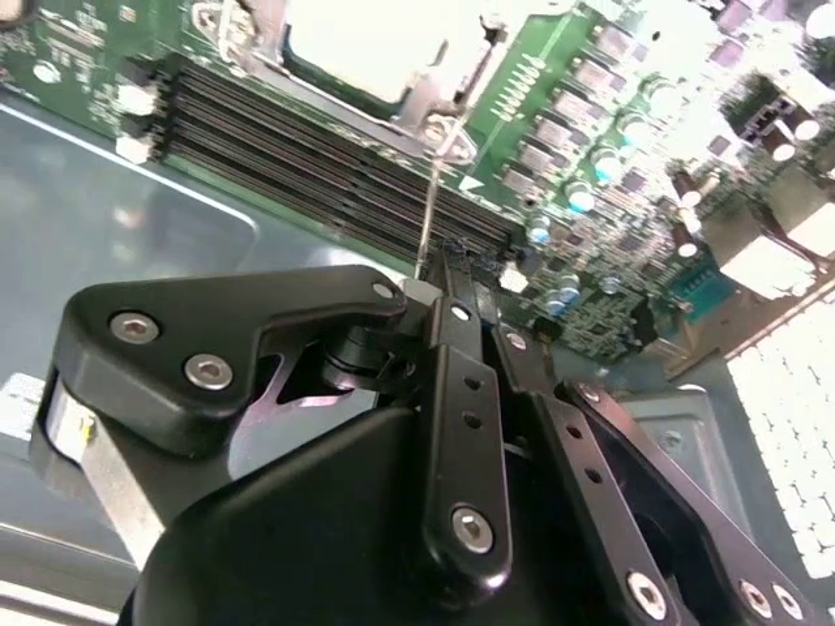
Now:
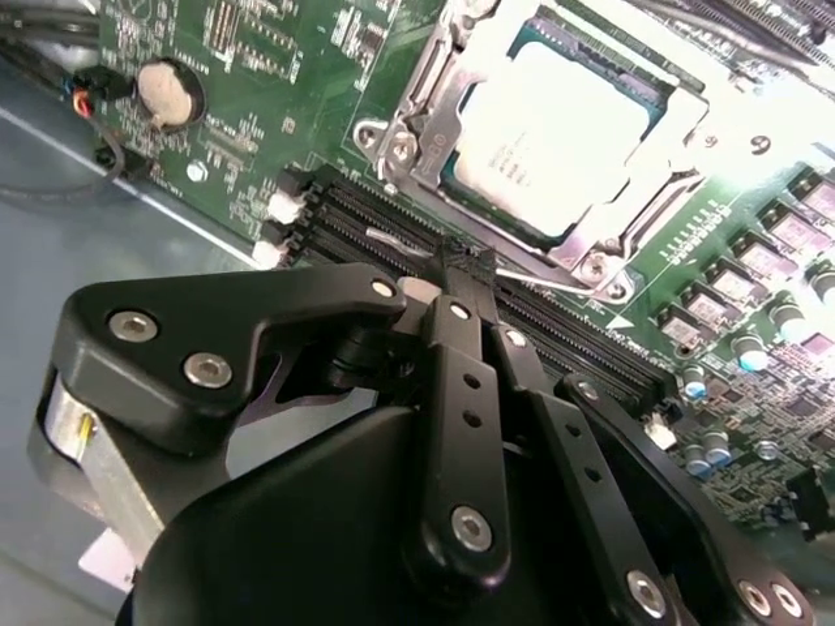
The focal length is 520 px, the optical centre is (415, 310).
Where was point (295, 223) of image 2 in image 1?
[153, 115]
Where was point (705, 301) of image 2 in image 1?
[533, 152]
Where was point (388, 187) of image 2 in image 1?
[235, 69]
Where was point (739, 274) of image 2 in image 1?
[557, 123]
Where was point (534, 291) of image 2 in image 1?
[390, 161]
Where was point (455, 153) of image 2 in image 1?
[288, 26]
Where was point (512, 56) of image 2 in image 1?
out of view
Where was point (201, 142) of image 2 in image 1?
[43, 40]
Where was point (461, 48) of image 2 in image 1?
out of view
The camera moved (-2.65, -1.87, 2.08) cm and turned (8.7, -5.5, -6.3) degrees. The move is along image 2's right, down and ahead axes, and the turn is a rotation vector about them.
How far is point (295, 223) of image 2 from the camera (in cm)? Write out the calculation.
In image 1: (153, 115)
Lens distortion: small
Without the rotation = (153, 115) rotated by (-8.7, 5.5, 6.3) degrees = (240, 184)
Shift in x = 240 - 295 = -55 px
Pixels from centre = 240 - 415 = -175 px
Depth = (focal length * move right - pixels from centre * move ahead) / shift = (520 * (-2.65) - (-175) * 2.08) / (-55) = (-1378 - (-364)) / (-55) = -1014 / (-55) = 18.4 cm
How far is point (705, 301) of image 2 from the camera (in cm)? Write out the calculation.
In image 1: (533, 152)
Lens distortion: small
Without the rotation = (533, 152) rotated by (-8.7, 5.5, 6.3) degrees = (595, 248)
Shift in x = 595 - 705 = -110 px
Pixels from centre = 595 - 415 = 180 px
Depth = (focal length * move right - pixels from centre * move ahead) / shift = (520 * (-2.65) - 180 * 2.08) / (-110) = (-1378 - 374.4) / (-110) = -1752.4 / (-110) = 15.9 cm
